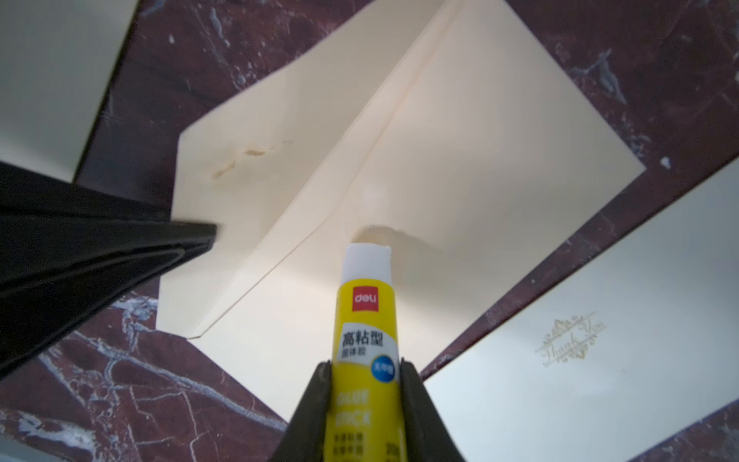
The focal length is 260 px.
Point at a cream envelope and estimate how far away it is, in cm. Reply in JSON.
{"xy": [496, 161], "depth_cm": 12.2}
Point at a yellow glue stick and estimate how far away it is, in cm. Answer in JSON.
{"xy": [365, 426], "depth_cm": 7.1}
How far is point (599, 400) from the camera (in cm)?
14.4
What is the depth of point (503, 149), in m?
0.121
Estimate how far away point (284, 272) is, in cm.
13.9
